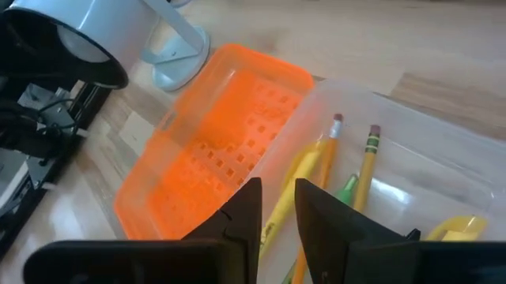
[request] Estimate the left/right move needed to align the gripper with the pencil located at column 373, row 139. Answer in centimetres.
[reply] Maybe 7.4 cm to the right.
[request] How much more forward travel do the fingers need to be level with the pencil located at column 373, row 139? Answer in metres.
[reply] 0.076 m in the pointing direction.
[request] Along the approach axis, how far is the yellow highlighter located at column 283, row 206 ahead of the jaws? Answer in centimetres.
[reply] 6.9 cm along the approach axis.
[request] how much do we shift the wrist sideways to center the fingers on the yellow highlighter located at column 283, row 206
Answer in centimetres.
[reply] 1.1 cm to the right or so.
